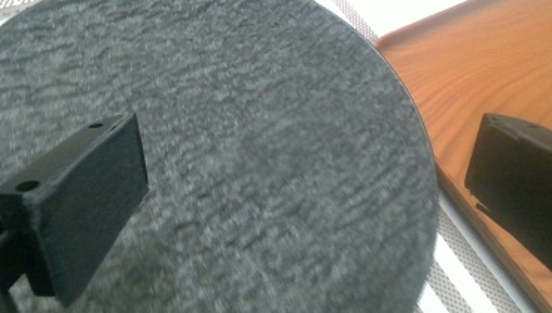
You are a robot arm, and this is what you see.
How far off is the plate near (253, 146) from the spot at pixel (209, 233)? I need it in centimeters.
4.6 cm
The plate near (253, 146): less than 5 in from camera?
nope
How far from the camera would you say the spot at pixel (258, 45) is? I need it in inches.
7.0 in
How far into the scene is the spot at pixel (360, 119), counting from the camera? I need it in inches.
6.6 in
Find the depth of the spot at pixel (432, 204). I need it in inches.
5.8 in
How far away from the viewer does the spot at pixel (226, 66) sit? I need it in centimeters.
17.1 cm
